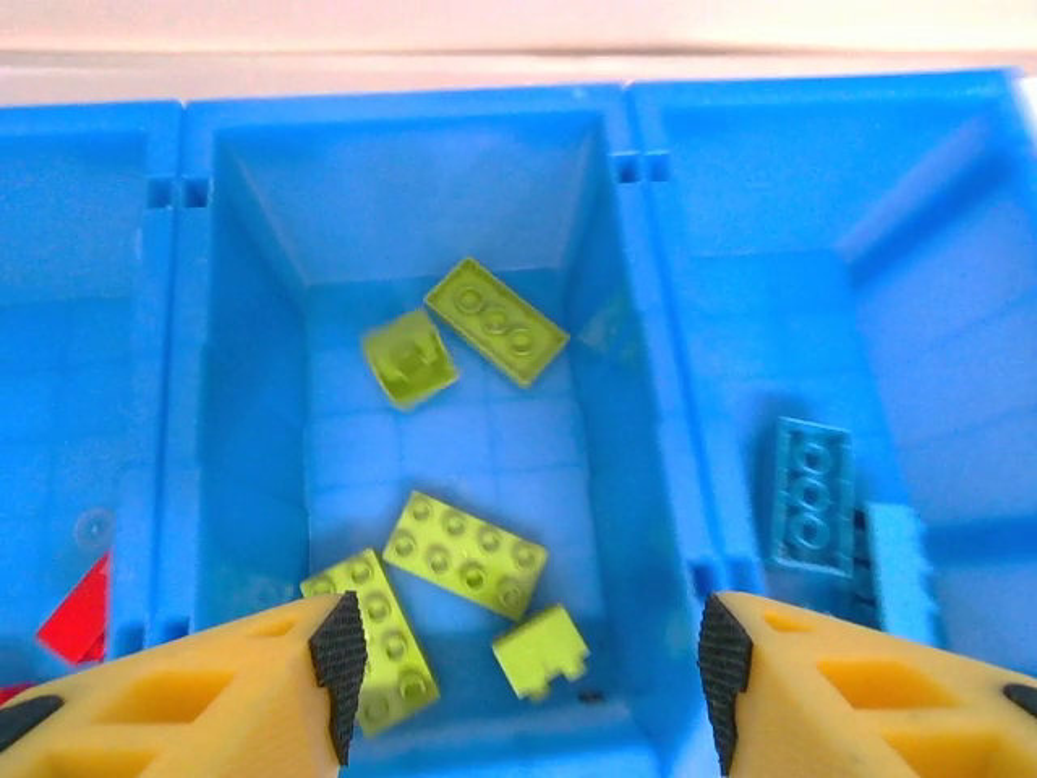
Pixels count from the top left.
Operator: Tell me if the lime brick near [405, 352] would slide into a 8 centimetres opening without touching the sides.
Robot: Yep
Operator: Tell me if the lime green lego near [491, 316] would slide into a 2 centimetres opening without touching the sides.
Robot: Nope
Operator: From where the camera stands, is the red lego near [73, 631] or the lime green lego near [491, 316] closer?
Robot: The red lego
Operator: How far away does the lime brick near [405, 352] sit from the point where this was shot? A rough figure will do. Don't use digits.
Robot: Twenty-nine centimetres
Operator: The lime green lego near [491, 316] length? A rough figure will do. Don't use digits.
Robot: Six centimetres
